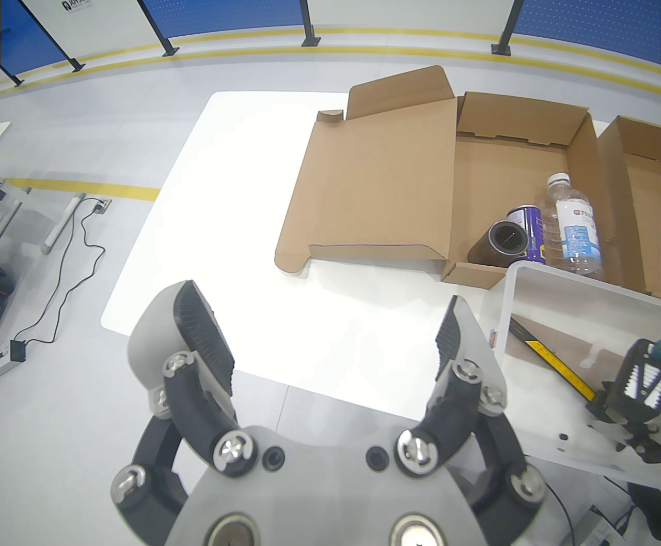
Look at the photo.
Input: What depth does the camera see pixel (74,321) at (millimetres)? Reply in plain English.
Output: By my estimate, pixel (74,321) is 1349 mm from the camera.
Input: distance from camera to pixel (91,188) (millimetres)? Reply in plain English.
Output: Looking through the camera, pixel (91,188) is about 1700 mm away.
Input: So how far is pixel (447,263) from pixel (433,24) (millimetres)? Reply in plain English.
Output: The real-world distance between pixel (447,263) and pixel (433,24) is approximately 2448 mm.
Input: Length of the straight line joining pixel (91,188) and pixel (332,172) (millimetres)? Reply in plain English.
Output: Going straight from pixel (91,188) to pixel (332,172) covers 2192 mm.
Input: From the camera, how far is pixel (323,322) (millimetres)? Reply in plain English.
Output: Looking through the camera, pixel (323,322) is about 382 mm away.
Input: is pixel (546,407) nearer to camera compared to pixel (332,172)
Return a boolean.
Output: True
Input: Measure the straight-line distance from pixel (323,322) to pixel (546,407). Report lengths in millimetres. Reply in plain English.
Output: Going straight from pixel (323,322) to pixel (546,407) covers 320 mm.
Input: What distance separates pixel (433,24) from the camera (millimetres)? Reply in plain English.
Output: The camera is separated from pixel (433,24) by 1701 mm.
